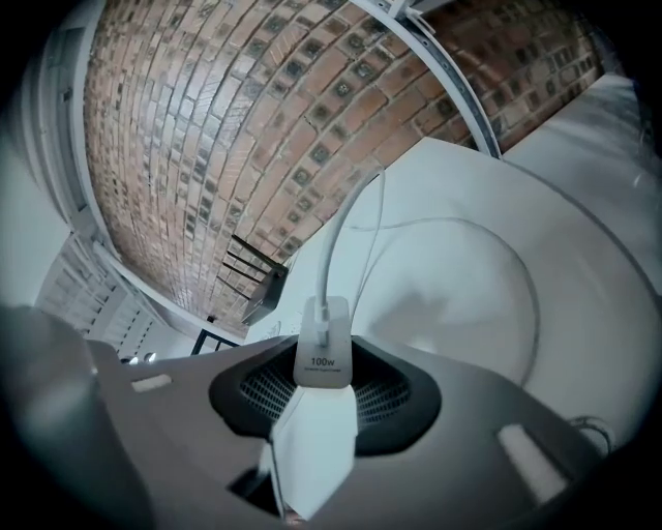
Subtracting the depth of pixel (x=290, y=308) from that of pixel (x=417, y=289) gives -20.4 centimetres.
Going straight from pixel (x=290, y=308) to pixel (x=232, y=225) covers 41.7 centimetres.
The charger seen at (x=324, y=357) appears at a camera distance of 9.1 centimetres.
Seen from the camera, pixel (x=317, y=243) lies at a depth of 44.5 centimetres.
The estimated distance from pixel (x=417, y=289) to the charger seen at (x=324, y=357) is 11.0 centimetres.
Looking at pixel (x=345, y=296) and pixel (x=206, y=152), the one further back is pixel (x=206, y=152).
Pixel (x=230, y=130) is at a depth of 30.1 centimetres.
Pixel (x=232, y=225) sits 53.1 centimetres from the camera.
